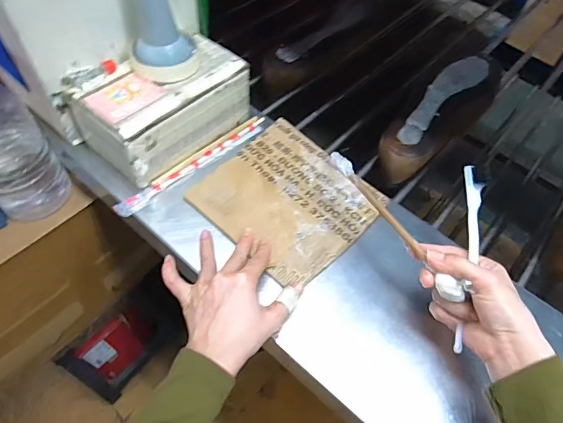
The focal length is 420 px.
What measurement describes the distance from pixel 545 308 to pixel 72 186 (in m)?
0.639

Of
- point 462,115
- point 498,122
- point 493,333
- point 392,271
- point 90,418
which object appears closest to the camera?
point 493,333

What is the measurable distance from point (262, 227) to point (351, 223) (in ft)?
0.346

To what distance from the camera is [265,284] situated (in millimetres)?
464

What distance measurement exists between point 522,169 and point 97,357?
128.7 cm

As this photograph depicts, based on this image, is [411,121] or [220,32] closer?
[411,121]

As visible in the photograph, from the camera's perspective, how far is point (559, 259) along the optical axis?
1.690 ft

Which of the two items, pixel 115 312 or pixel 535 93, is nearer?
pixel 115 312

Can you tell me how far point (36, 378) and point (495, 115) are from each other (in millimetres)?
1516

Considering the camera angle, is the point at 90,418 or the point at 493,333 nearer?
the point at 493,333

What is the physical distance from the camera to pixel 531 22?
1.120 meters

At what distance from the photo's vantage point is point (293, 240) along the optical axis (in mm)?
480

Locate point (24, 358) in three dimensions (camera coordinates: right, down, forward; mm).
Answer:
(-421, 240, 704)

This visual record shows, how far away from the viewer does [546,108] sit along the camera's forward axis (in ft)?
3.858

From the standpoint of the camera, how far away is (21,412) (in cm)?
111.5

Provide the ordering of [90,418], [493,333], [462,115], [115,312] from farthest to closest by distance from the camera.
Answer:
[90,418]
[115,312]
[462,115]
[493,333]

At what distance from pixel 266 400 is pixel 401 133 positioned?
0.858 meters

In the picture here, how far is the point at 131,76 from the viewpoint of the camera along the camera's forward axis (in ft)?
1.697

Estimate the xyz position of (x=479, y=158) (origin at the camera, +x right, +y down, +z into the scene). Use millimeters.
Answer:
(646, -173, 1335)

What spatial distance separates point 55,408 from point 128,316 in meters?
0.346

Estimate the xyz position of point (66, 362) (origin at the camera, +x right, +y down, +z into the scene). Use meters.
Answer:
(-0.438, 0.307, 0.871)

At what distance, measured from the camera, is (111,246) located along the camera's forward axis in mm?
705

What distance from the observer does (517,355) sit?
0.332m
